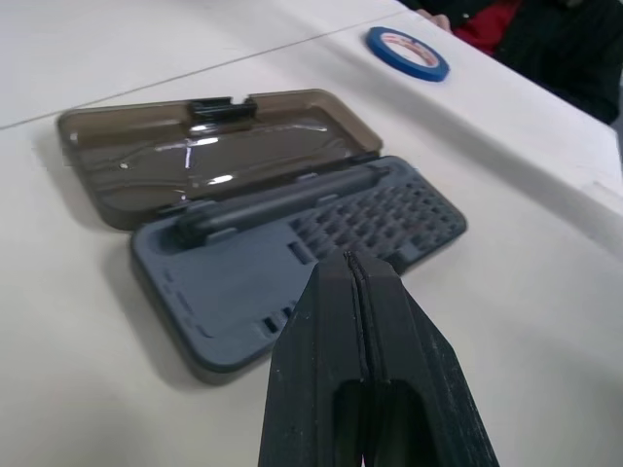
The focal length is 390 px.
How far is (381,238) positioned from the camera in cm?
22.0

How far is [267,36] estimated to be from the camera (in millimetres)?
398

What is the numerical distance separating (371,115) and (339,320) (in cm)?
32.0

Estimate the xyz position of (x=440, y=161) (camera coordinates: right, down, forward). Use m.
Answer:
(0.114, -0.064, 0.340)

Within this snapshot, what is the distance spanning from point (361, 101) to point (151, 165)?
0.222 meters

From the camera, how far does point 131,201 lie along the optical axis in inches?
7.80

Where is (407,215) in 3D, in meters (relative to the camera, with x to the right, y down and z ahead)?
(0.060, -0.011, 0.241)

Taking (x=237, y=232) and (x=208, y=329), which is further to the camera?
(x=237, y=232)

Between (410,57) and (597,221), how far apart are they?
285 mm

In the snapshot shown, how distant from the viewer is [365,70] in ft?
1.392

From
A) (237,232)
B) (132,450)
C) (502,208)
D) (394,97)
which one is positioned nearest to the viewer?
(132,450)

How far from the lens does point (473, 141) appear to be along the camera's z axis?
0.394 meters

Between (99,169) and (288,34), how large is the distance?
298 millimetres

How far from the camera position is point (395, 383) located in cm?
5.7

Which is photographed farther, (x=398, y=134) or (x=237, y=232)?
(x=398, y=134)

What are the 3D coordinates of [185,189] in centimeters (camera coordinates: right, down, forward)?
(-7.3, -2.5, 21.9)

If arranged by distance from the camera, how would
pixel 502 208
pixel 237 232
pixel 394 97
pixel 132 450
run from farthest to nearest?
pixel 394 97 > pixel 502 208 > pixel 237 232 > pixel 132 450

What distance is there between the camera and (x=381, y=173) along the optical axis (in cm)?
25.8

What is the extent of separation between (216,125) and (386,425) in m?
0.241

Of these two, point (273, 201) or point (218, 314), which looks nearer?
point (218, 314)

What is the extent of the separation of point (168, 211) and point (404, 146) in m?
0.224

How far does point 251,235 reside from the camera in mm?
191

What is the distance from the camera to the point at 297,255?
193 mm
